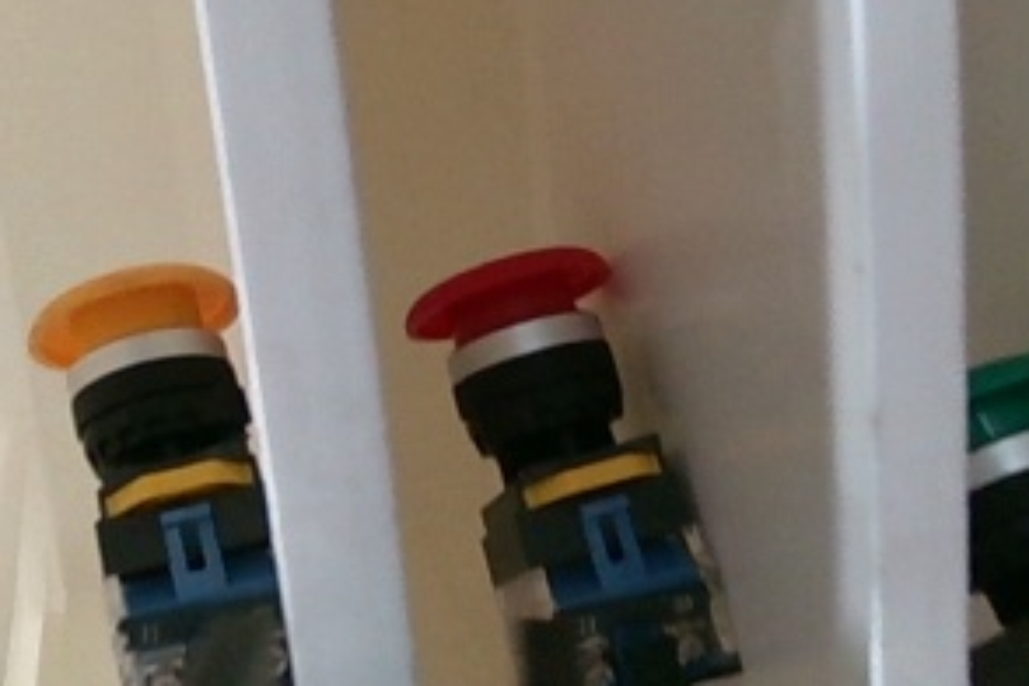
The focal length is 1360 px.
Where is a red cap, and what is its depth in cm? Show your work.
Pixel: (512, 288)
Edges: (409, 323), (606, 262)
Span in pixels = √((606 - 409)² + (323 - 262)²) = 206 px
Actual span ≈ 3.8 cm
Depth = focal length × actual span / span in pixels = 1360 × 3.8 / 206 = 25.1 cm
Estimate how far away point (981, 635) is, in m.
0.219
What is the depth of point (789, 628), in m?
0.190
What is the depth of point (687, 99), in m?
0.197
